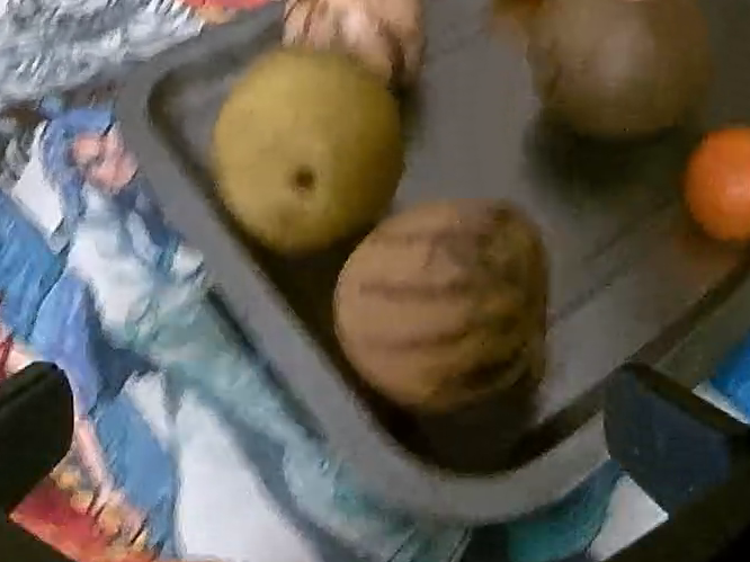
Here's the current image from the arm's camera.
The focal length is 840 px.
If the image were displayed upside down on a monitor, which of the striped brown fruit at pixel 440,304 or the yellow-green fruit at pixel 309,146 would a viewer see further down the screen? Return JSON. -> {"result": "the yellow-green fruit"}
Which direction, right or left, in the image should the yellow-green fruit at pixel 309,146 be carried to place it onto the striped brown fruit at pixel 440,304? Return JSON. -> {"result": "right"}
If a vertical crop line were drawn between the yellow-green fruit at pixel 309,146 and the striped brown fruit at pixel 440,304, which side, right or left, should you keep to retain the yellow-green fruit at pixel 309,146? Return JSON. -> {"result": "left"}
